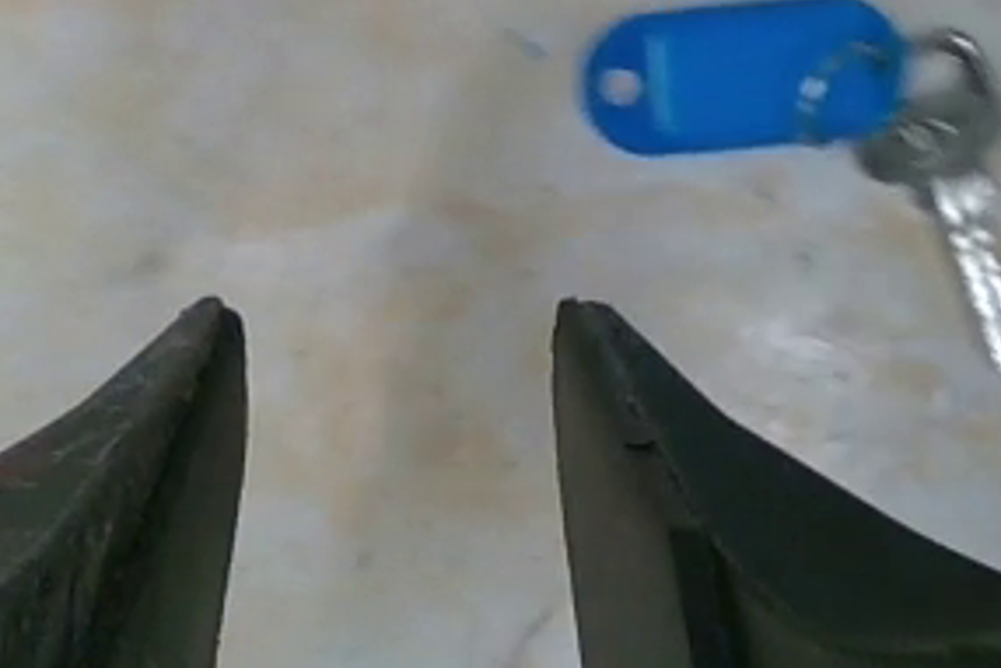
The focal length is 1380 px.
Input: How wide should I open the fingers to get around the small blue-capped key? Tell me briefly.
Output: About 0.9 in.
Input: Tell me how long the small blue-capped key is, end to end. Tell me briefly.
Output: Looks like 1.9 in.
